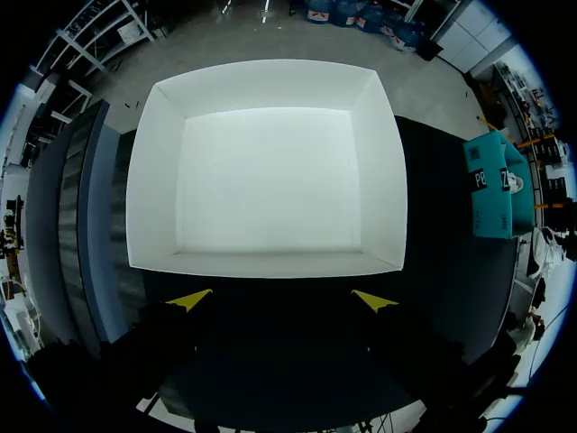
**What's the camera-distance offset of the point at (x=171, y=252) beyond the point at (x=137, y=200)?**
0.097 metres

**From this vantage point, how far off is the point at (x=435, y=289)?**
0.353 metres

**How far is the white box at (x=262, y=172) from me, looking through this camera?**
0.346 metres

